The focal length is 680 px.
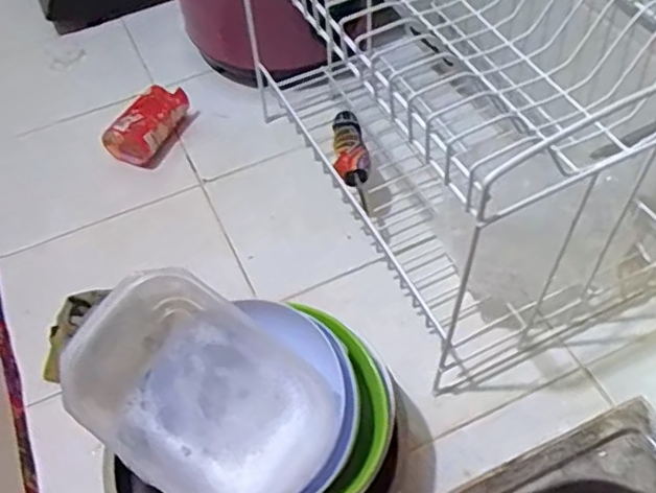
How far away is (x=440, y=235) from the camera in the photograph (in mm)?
727

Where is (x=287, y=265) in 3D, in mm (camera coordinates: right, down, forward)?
(-43, 21, 732)

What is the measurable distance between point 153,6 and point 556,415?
768mm

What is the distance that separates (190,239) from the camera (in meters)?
0.754

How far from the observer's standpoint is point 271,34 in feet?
2.762

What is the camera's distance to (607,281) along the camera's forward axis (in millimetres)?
642

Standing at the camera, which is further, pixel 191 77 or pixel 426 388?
pixel 191 77

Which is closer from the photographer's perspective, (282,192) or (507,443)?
(507,443)

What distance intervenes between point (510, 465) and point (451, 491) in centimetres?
5.8

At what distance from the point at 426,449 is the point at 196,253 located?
0.317 meters

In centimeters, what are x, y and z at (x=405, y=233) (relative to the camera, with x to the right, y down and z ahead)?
(8.4, -1.4, 72.9)

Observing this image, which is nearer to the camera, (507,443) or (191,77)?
(507,443)

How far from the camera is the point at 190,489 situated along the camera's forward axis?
1.548ft

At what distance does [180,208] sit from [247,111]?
0.548 feet

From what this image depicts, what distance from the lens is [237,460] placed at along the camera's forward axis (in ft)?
1.680

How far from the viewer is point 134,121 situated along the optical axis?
784 millimetres

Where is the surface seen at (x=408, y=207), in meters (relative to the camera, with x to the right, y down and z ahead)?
(0.087, -0.042, 0.729)

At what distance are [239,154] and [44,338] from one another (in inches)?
12.44

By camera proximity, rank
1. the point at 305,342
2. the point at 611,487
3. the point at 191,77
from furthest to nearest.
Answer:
the point at 191,77
the point at 611,487
the point at 305,342

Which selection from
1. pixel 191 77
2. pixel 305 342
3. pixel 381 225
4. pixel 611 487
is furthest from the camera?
pixel 191 77

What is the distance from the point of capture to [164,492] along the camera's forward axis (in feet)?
1.526

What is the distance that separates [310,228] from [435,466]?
28.3 centimetres

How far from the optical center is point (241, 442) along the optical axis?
0.522 meters
